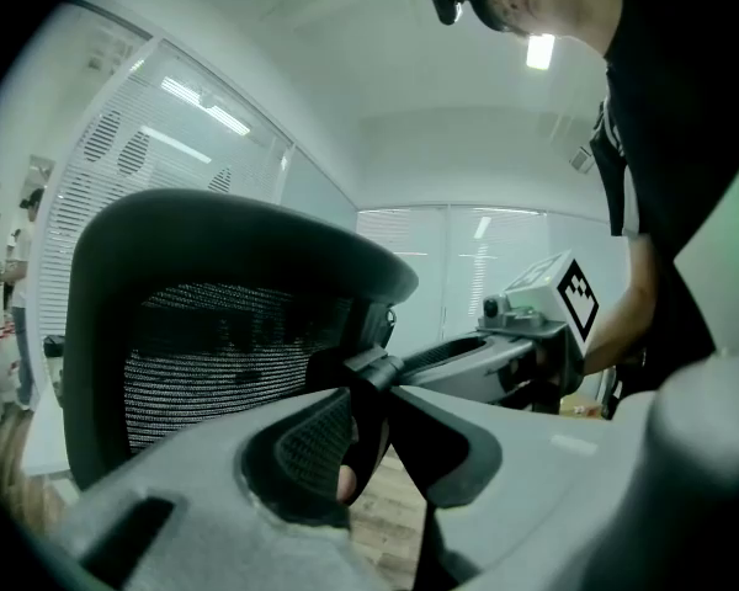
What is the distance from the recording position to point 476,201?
1873mm

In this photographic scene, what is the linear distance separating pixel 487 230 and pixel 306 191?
193.6 cm

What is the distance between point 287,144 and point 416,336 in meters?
2.28

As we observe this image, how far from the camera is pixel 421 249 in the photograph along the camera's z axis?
2.10 metres

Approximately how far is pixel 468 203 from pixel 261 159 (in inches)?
82.79

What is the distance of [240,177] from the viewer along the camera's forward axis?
3.156ft

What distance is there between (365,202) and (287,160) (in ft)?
4.08

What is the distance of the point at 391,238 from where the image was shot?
223.0 centimetres

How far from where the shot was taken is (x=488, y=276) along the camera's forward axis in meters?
1.84

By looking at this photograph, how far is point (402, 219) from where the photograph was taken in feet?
7.17

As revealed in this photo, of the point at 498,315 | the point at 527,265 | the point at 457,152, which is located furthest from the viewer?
the point at 457,152

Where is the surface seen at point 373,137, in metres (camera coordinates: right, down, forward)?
(0.061, -2.348, 2.278)

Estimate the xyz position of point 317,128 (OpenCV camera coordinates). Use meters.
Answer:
(-0.516, -1.650, 1.443)

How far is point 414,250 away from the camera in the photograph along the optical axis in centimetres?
212.8

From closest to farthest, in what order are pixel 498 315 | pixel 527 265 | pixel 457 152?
1. pixel 498 315
2. pixel 527 265
3. pixel 457 152

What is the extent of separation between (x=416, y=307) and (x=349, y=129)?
2.38 m

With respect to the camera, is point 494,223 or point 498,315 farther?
point 494,223

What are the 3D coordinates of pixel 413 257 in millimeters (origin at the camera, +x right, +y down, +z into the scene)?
(512, -443, 2131)

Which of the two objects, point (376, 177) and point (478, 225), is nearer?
point (478, 225)

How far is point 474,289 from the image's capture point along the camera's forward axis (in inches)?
74.29

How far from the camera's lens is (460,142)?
1.89m

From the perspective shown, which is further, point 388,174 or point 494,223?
point 388,174

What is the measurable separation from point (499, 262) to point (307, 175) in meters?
2.15
